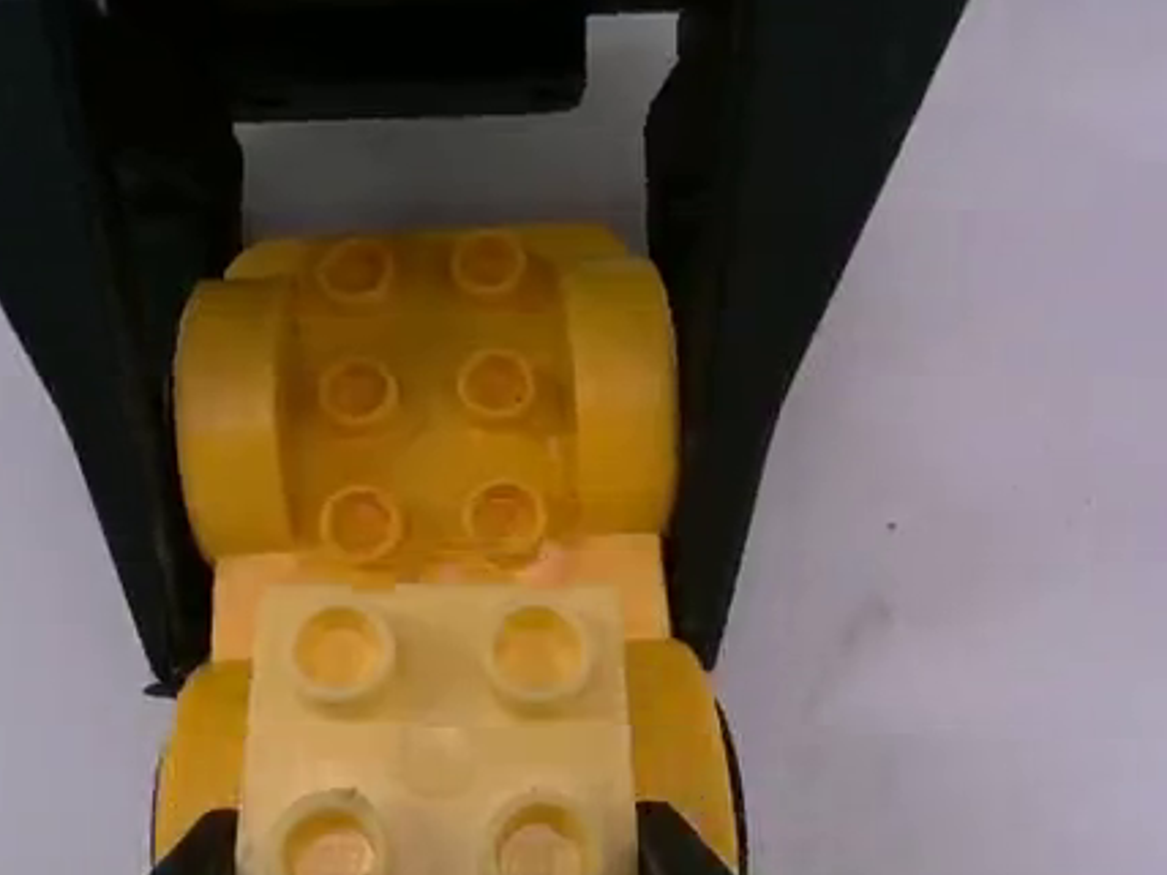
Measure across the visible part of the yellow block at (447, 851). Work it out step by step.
True size ≈ 3.1 cm
Edges: (241, 851), (633, 851)
Size in the image = 633 − 241 = 392 px
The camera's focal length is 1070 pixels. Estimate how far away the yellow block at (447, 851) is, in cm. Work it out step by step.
Distance = focal length × true size / size in the image = 1070 × 3.1 / 392 = 8.5 cm
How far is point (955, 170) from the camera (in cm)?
16.5
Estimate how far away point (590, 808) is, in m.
0.085
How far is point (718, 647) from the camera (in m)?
0.127
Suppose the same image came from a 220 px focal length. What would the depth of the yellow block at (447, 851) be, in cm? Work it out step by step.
Distance = focal length × true size / size in the image = 220 × 3.1 / 392 = 1.7 cm
